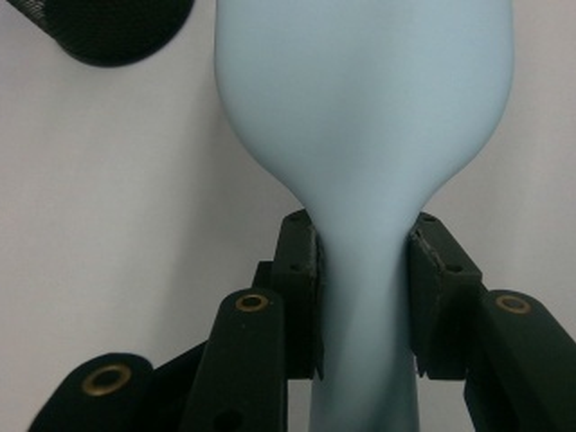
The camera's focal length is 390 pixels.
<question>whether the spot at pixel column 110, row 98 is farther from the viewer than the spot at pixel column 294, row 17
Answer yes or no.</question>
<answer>Yes.</answer>
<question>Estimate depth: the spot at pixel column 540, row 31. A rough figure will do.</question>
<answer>Approx. 7 in.</answer>
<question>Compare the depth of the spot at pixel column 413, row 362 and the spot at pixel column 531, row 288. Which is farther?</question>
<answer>The spot at pixel column 531, row 288.</answer>
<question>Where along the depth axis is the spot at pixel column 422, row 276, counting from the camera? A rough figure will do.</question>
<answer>Approx. 3 in.</answer>
